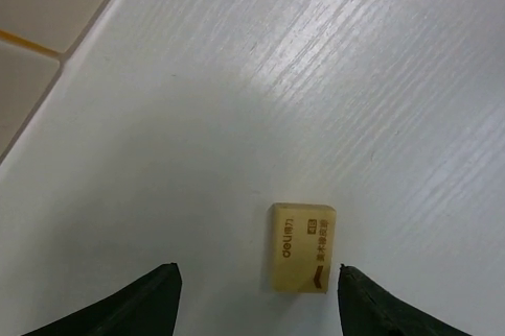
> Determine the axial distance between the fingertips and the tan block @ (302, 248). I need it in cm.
Around 0.8 cm.
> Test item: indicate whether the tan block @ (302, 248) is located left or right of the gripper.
Right.
